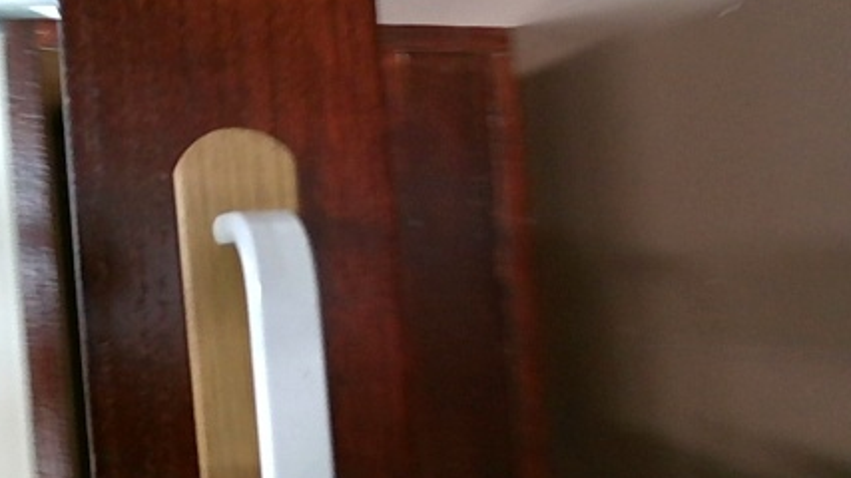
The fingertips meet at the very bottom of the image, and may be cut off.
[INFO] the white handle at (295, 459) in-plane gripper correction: Right by 0.1 cm, then up by 0.9 cm.
